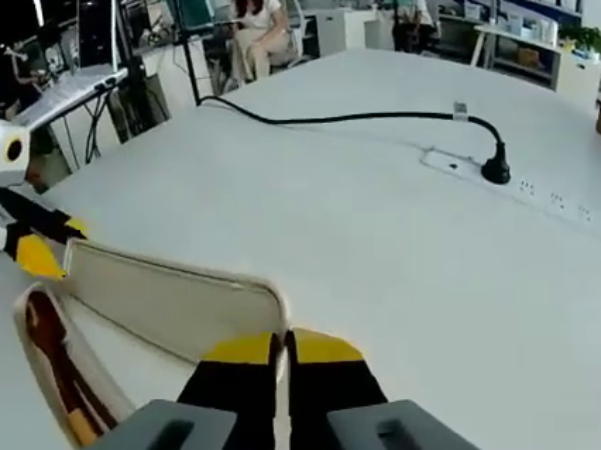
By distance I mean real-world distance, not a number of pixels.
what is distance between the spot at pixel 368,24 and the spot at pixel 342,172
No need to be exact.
Straight line: 385 centimeters.
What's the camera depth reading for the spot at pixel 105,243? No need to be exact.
26 centimeters from the camera.
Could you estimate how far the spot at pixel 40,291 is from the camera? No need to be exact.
It's roughly 20 centimeters from the lens.
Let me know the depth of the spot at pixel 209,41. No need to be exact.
Approximately 194 centimeters.
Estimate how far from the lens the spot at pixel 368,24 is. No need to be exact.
Around 313 centimeters.
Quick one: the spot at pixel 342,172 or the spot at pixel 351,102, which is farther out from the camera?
The spot at pixel 351,102 is deeper.
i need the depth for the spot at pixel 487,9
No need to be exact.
It's 310 centimeters away.
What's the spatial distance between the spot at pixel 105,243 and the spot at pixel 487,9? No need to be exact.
approx 549 centimeters
